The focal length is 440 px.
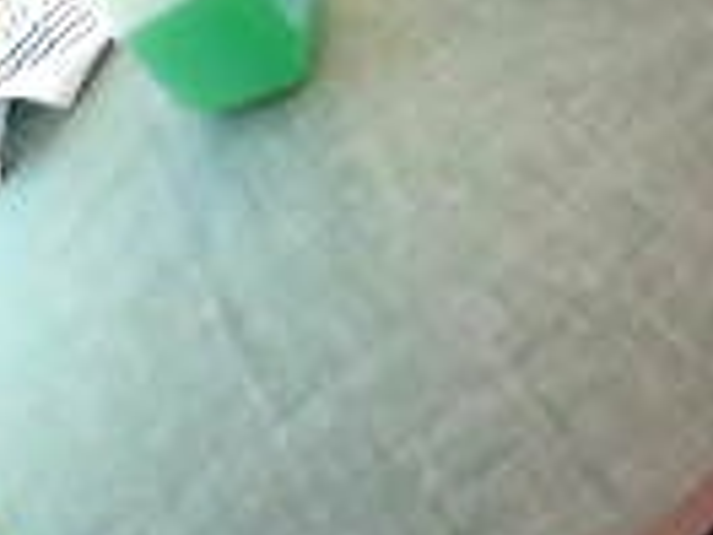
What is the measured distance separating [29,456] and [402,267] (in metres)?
0.18

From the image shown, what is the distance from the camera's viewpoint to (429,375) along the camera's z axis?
0.333 ft

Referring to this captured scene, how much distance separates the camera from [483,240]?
0.10m

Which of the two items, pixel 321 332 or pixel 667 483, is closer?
pixel 667 483

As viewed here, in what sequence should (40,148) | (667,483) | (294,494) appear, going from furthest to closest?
(40,148) → (294,494) → (667,483)

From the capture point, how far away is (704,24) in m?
0.09

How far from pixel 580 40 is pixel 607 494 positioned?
11.8 centimetres

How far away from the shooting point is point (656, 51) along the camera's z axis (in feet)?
0.31

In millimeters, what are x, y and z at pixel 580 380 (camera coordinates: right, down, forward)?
(49, 26, 88)

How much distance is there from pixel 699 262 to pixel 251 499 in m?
0.13

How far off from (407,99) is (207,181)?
73mm

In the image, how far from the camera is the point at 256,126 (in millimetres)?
144

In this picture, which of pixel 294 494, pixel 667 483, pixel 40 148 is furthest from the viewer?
pixel 40 148

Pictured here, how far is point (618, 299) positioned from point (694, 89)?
0.06m

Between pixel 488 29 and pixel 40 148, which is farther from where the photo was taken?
pixel 40 148

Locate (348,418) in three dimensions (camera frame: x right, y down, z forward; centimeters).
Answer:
(-0.2, 3.7, 10.6)

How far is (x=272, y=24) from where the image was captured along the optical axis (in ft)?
0.39

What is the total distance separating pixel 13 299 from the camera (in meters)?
0.18

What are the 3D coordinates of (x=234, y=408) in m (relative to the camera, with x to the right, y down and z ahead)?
(-0.034, 0.040, 0.118)

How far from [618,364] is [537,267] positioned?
1.16 inches

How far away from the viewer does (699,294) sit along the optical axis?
0.264 feet

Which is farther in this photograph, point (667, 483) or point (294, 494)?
point (294, 494)

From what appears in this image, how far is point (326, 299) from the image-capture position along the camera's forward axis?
117mm
